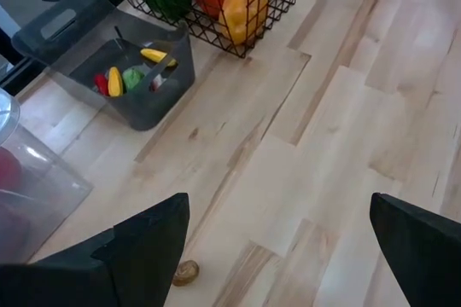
Which way the orange pepper at (233, 14) moves to reach the small red pepper at (101, 80), left or right in the image: left.
Sliding the orange pepper at (233, 14) over to the small red pepper at (101, 80) would move it in the image in this vertical direction: down.
